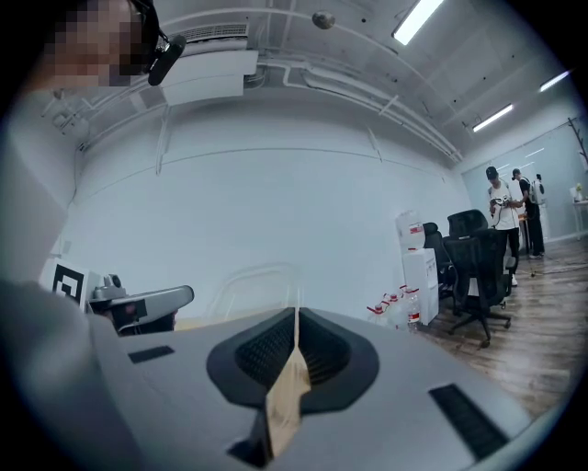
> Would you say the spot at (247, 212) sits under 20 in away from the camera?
No.
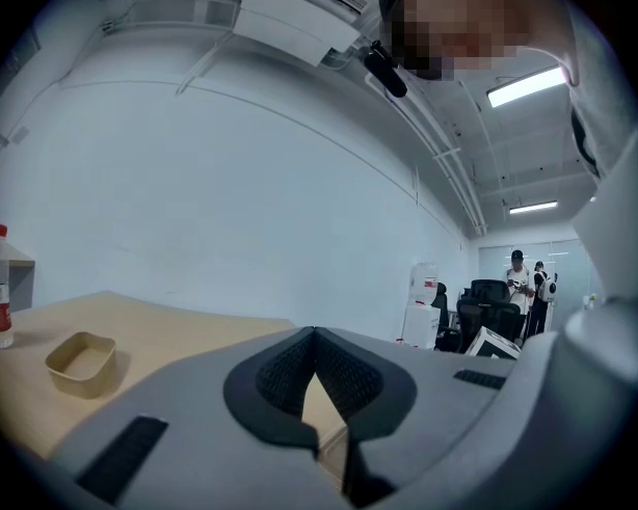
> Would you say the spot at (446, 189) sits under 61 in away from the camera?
No.
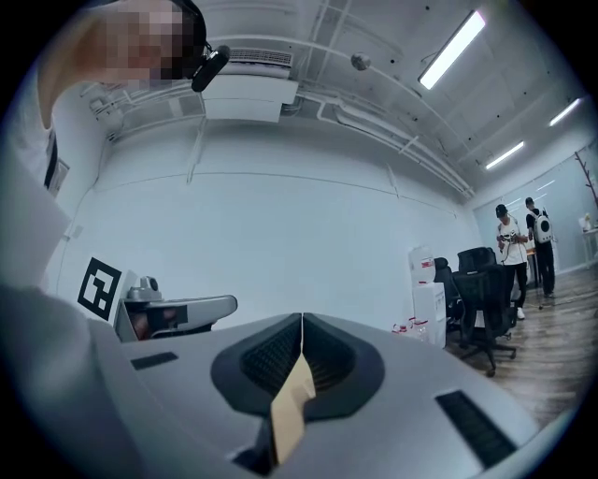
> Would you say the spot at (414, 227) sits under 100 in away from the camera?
Yes.
